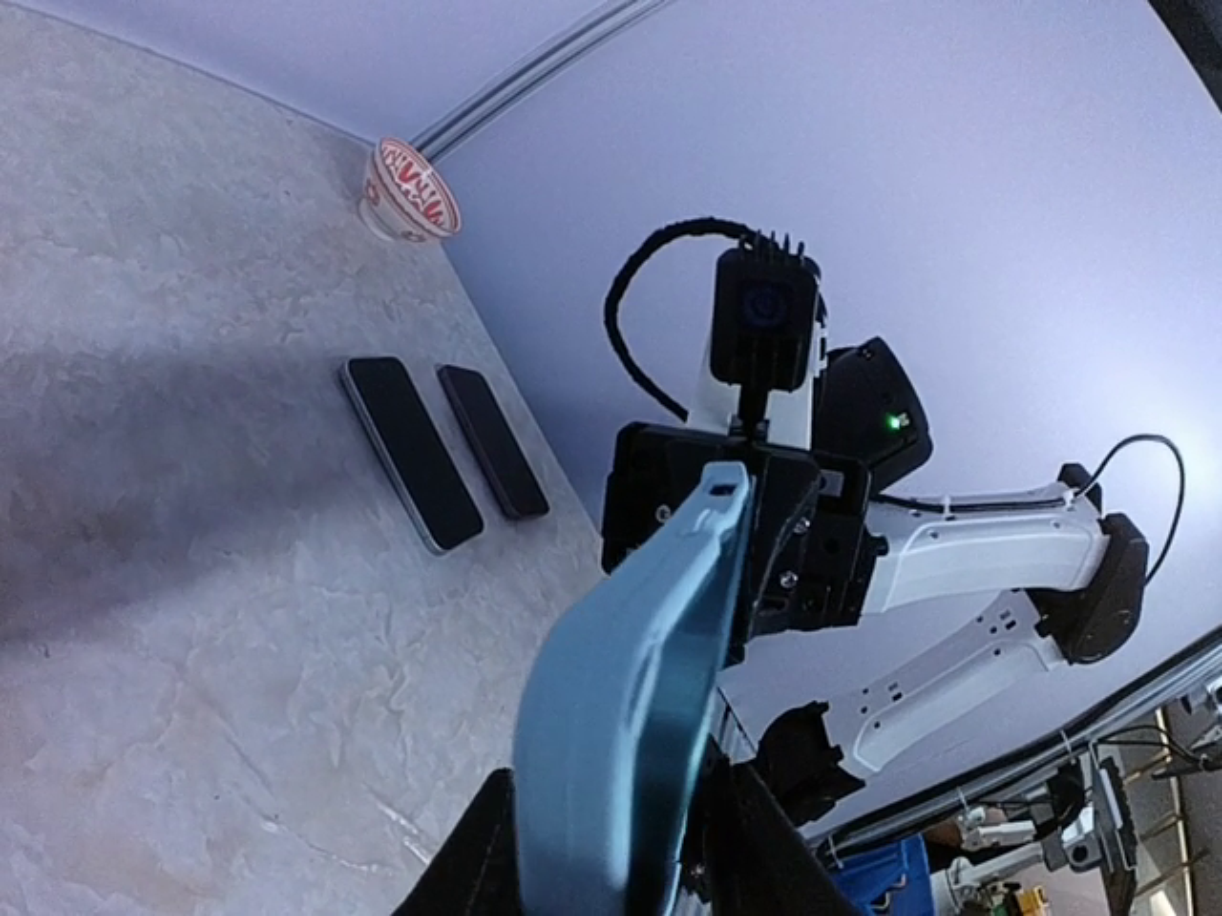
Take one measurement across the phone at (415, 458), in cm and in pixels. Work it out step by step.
Real size ≈ 14.3 cm
Edges: (365, 360), (459, 544)
Size in the image = √((459 - 365)² + (544 - 360)²) = 207 px
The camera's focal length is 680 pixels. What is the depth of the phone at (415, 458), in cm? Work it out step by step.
Depth = focal length × real size / size in the image = 680 × 14.3 / 207 = 47.0 cm
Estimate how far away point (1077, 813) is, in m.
0.646
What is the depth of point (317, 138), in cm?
55.5
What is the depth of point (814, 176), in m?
0.665
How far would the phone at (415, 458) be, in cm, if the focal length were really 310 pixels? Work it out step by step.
Depth = focal length × real size / size in the image = 310 × 14.3 / 207 = 21.4 cm
